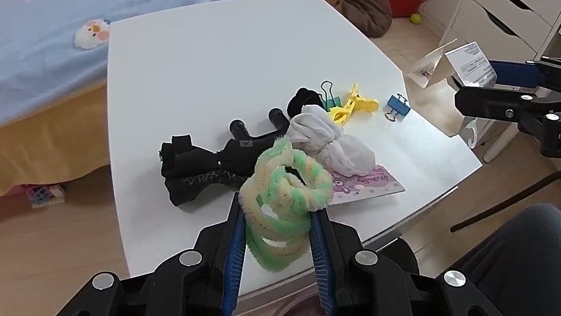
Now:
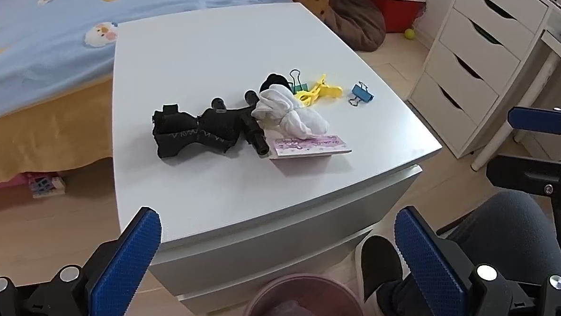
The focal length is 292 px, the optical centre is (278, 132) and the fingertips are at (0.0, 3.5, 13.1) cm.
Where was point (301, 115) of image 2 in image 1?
[344, 146]
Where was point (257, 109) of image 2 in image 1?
[290, 138]
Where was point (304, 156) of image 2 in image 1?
[353, 202]
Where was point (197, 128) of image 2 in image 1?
[218, 169]
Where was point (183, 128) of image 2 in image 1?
[201, 171]
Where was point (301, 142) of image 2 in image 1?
[346, 182]
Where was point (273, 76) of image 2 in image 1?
[303, 91]
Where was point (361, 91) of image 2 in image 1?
[398, 103]
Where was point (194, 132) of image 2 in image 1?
[215, 174]
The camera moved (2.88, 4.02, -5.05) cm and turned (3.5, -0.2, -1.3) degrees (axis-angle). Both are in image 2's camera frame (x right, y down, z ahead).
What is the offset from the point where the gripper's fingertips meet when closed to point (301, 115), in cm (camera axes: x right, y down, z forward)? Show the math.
Same point in image 1: (344, 146)
Lens distortion: small
Corrected for the turn = (344, 146) rotated by (-3.5, 0.2, 1.3) degrees = (345, 165)
Parallax in y = 165 - 115 = 50 px
Pixels from centre = 165 - 132 = 33 px
Depth = (focal length * move down - pixels from centre * move ahead) / parallax = (292 * 4.02 - 33 * (-5.05)) / 50 = (1173.84 - (-166.65)) / 50 = 1340.49 / 50 = 26.8 cm
Right of the camera = (x - centre x) * depth / focal length = (301 - 278) * 26.8 / 292 = 2.1 cm
Down from the camera = (y - centre y) * depth / focal length = (115 - 132) * 26.8 / 292 = -1.6 cm
From the fingertips = (right, down, depth) - fingertips = (2.1, -1.6, 26.8) - (0.0, 3.5, 13.1) = (2.1, -5.1, 13.7) cm
Between the fingers? no
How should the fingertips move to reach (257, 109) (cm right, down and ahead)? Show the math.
Same point in image 1: (290, 138)
Lens distortion: small
Corrected for the turn = (290, 138) rotated by (-3.5, 0.2, 1.3) degrees = (291, 156)
Parallax in y = 156 - 109 = 47 px
Pixels from centre = 156 - 132 = 24 px
Depth = (focal length * move down - pixels from centre * move ahead) / parallax = (292 * 4.02 - 24 * (-5.05)) / 47 = (1173.84 - (-121.2)) / 47 = 1295.04 / 47 = 27.6 cm
Right of the camera = (x - centre x) * depth / focal length = (257 - 278) * 27.6 / 292 = -2.0 cm
Down from the camera = (y - centre y) * depth / focal length = (109 - 132) * 27.6 / 292 = -2.2 cm
From the fingertips = (right, down, depth) - fingertips = (-2.0, -2.2, 27.6) - (0.0, 3.5, 13.1) = (-2.0, -5.7, 14.5) cm
Between the fingers? no
